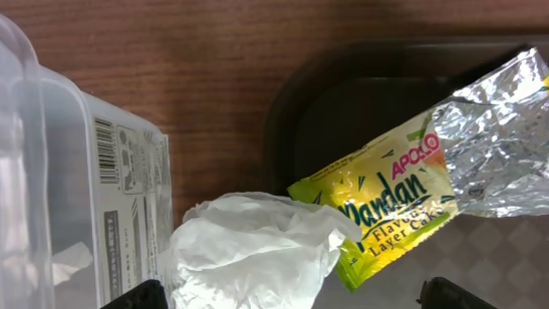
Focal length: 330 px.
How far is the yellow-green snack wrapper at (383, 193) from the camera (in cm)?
14.7
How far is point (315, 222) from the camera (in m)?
0.12
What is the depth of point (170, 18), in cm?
17.3
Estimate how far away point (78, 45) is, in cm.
17.7
